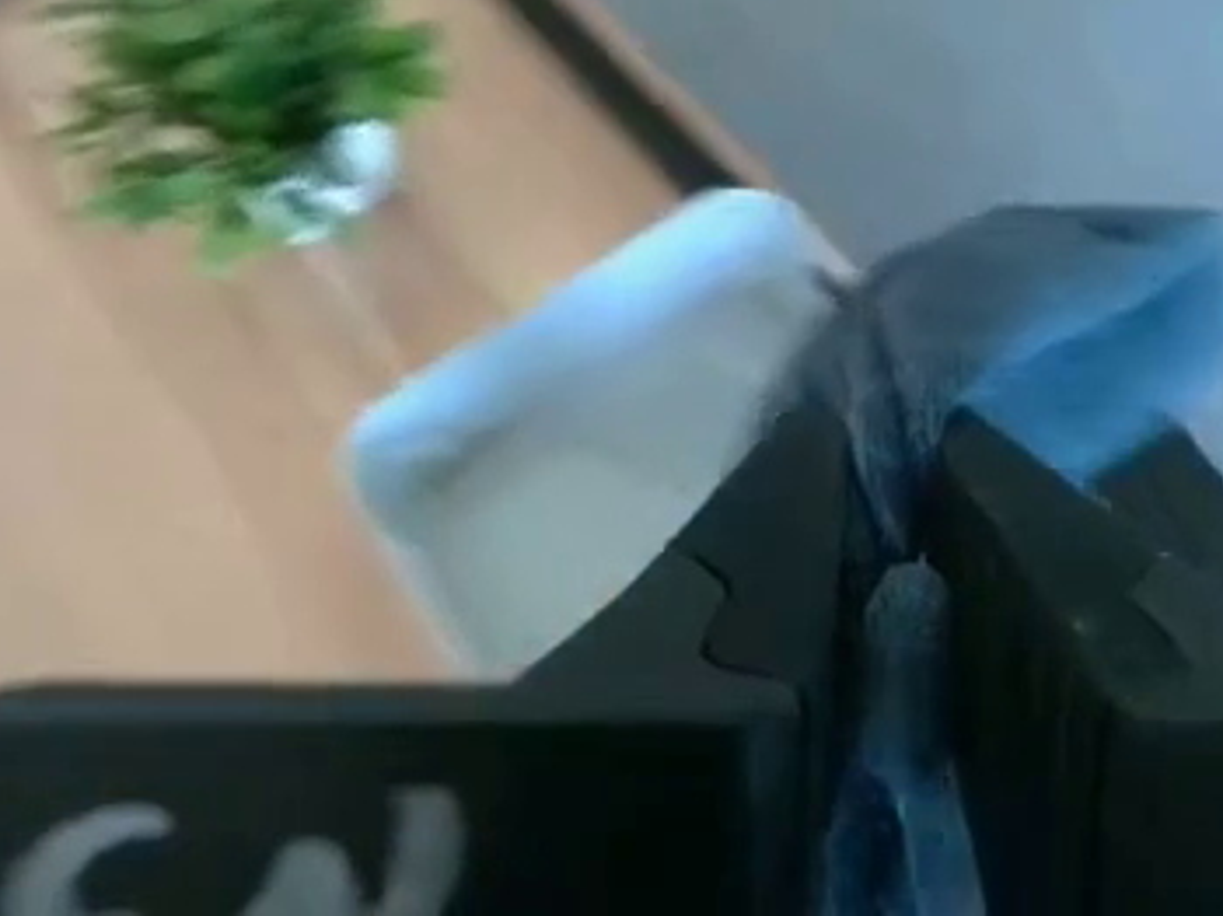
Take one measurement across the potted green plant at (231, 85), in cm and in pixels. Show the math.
True span ≈ 14.0 cm
Edges: (78, 85), (438, 85)
Apparent span = 438 − 78 = 360 px
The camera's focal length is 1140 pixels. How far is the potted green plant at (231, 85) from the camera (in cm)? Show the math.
Depth = focal length × true span ÷ apparent span = 1140 × 14.0 ÷ 360 = 44.3 cm
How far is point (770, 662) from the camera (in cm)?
6.1
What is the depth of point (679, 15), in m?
1.667
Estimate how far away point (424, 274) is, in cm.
52.4
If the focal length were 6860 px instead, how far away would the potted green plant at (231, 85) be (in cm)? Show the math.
Depth = focal length × true span ÷ apparent span = 6860 × 14.0 ÷ 360 = 266.8 cm
